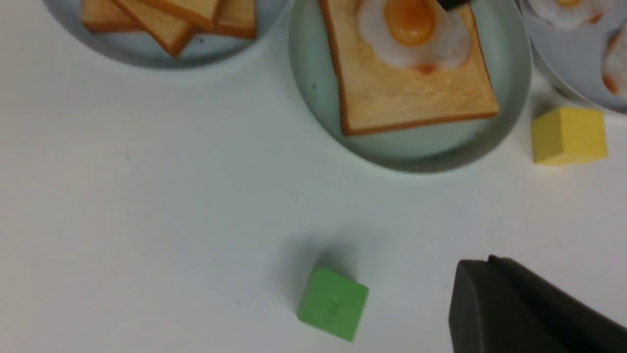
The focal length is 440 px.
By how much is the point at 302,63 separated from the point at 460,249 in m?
0.178

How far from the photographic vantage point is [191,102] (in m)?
0.315

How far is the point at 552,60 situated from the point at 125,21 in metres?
0.324

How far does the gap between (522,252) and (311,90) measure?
0.196m

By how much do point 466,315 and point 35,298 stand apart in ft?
0.912

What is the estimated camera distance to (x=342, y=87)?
1.033 ft

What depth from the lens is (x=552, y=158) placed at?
0.323m

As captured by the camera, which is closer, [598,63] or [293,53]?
[293,53]

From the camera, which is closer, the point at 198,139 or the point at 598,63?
the point at 198,139

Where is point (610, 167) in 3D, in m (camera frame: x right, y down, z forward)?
(0.233, -0.011, 0.351)

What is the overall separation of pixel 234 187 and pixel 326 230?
0.072 meters

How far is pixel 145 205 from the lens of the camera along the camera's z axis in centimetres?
29.9

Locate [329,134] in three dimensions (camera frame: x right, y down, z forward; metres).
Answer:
(0.009, -0.033, 0.308)

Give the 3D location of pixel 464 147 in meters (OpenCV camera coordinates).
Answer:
(0.111, -0.026, 0.333)

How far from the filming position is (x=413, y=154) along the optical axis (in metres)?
0.328

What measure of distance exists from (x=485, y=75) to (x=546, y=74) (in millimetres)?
58

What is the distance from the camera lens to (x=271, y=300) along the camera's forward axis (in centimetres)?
29.8

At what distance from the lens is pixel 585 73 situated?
36.2 centimetres

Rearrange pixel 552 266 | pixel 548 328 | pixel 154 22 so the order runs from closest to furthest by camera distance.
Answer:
1. pixel 548 328
2. pixel 154 22
3. pixel 552 266

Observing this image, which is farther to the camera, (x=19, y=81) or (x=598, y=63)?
(x=598, y=63)

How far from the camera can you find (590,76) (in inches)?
14.25

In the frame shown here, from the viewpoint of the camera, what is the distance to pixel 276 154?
0.317 metres

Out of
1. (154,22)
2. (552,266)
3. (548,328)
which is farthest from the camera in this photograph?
(552,266)
